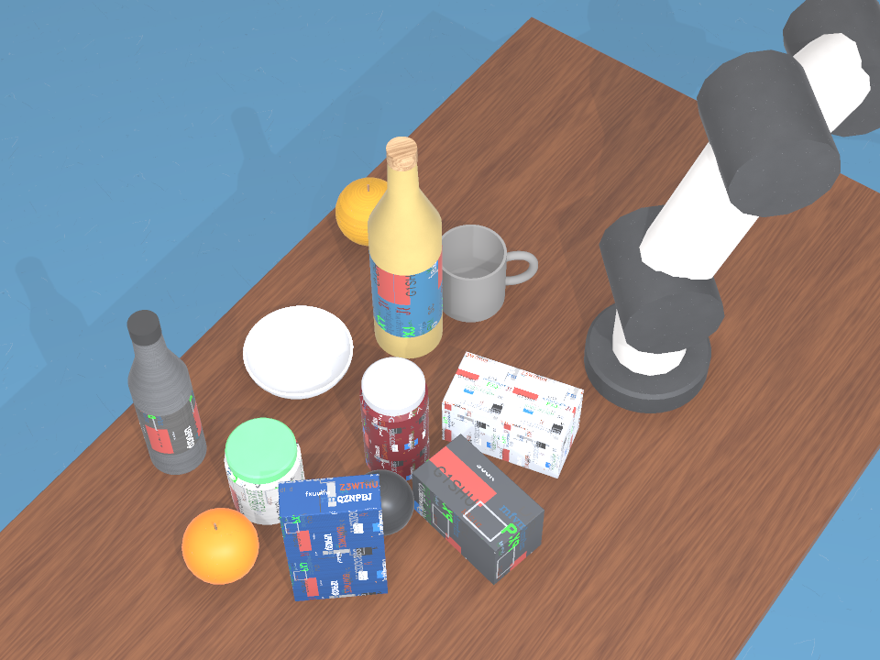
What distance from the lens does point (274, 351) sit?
169.8 centimetres

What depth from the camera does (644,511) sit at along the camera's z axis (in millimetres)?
1585

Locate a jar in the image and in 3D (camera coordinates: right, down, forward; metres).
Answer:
(395, 416), at (-0.043, 0.085, 1.504)

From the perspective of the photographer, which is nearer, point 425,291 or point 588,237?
point 425,291

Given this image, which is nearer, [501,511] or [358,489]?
[358,489]

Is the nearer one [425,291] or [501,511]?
[501,511]

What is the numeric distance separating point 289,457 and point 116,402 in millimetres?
1096

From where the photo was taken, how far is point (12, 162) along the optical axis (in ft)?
9.346

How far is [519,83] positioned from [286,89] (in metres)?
1.097

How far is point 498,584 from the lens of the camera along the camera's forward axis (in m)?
1.538

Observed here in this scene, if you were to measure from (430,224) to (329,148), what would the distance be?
1.353 metres

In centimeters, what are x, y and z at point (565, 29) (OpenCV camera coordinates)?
(24.8, -59.4, 304.5)

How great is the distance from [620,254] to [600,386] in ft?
0.559

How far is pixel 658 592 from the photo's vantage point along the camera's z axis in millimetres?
1532

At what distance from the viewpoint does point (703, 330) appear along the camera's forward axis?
1.556 m

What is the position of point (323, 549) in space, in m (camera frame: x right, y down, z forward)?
(-0.110, 0.206, 1.444)

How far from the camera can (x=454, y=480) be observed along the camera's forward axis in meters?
1.522

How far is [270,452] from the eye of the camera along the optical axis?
1516 millimetres
